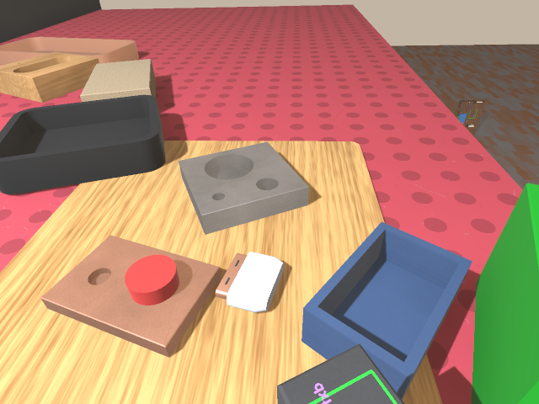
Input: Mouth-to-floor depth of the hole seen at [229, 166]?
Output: 1.4cm
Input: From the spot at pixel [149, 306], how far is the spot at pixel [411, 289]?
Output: 14.7cm
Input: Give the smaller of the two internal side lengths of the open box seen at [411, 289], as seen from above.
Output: 4.2cm
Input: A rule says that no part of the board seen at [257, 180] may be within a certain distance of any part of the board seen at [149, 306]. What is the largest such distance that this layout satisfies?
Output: 3.1cm
